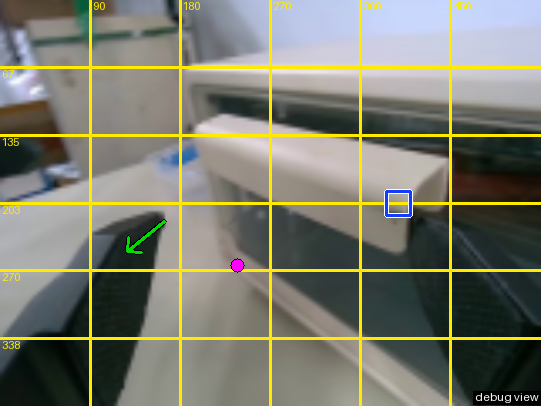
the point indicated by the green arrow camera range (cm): 7.6
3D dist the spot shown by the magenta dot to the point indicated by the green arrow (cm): 23.0
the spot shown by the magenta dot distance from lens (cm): 30.2
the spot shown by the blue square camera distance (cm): 9.2
